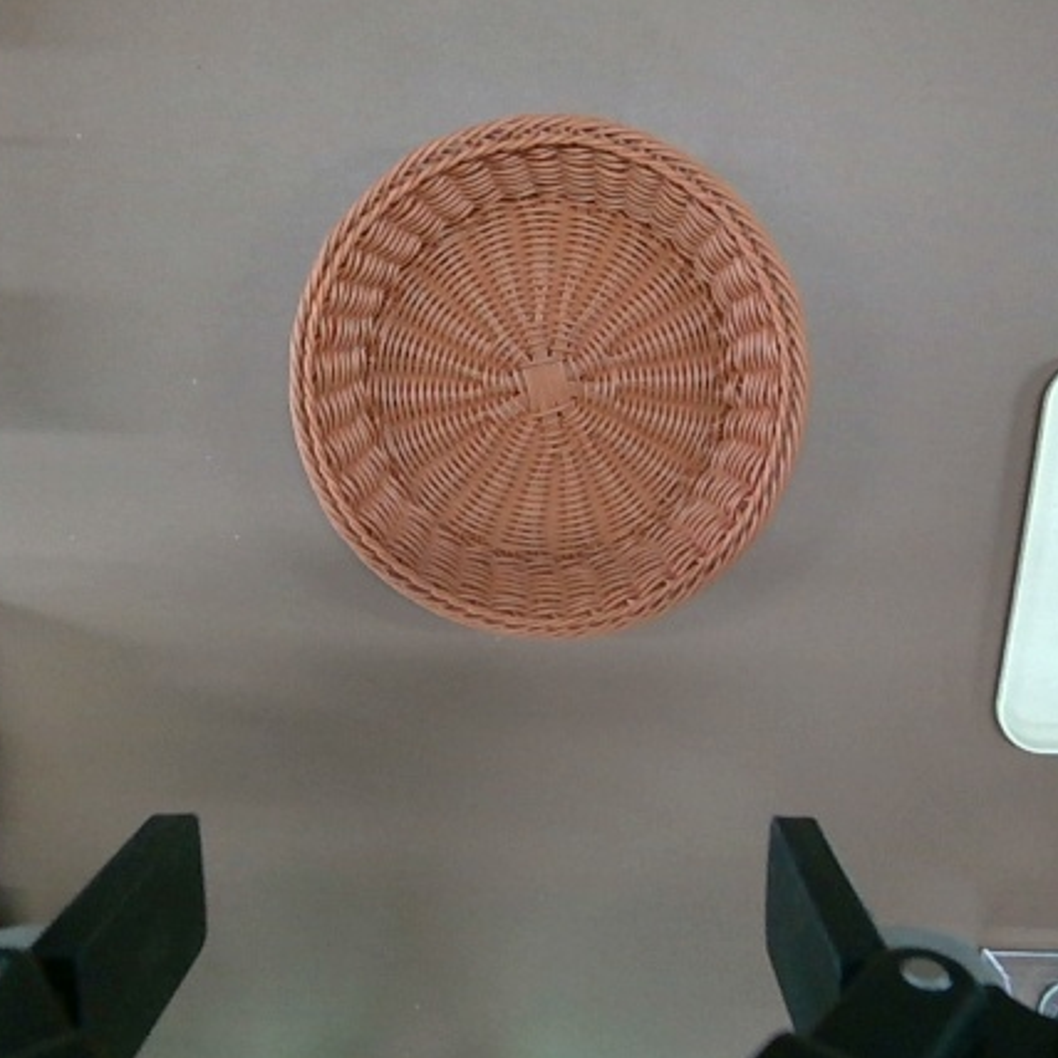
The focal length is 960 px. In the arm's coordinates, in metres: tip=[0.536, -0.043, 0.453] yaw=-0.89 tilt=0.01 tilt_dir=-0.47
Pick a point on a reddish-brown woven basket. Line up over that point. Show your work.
Reddish-brown woven basket: at (548, 392)
Where the gripper would land: (531, 495)
Error right in the picture ≈ 0.012 m
Error up in the picture ≈ 0.062 m
Picture right, in the arm's axes = (cos(yaw), sin(yaw)) = (cos(-0.89), sin(-0.89)) = (0.629, -0.777)
Picture up, in the arm's axes = (-sin(yaw), cos(yaw)) = (0.777, 0.629)
Move = error right × picture right + error up × picture up = 0.012 × (0.629, -0.777) + 0.062 × (0.777, 0.629) = (0.056, 0.030) m
New position = tip + move = (0.536, -0.043) + (0.056, 0.030) = (0.592, -0.013) m
Distance to move = √(0.056² + 0.030²) = 0.064 m
Already lined up (within 0.02 m)? 0.064 ≥ 0.02, so no
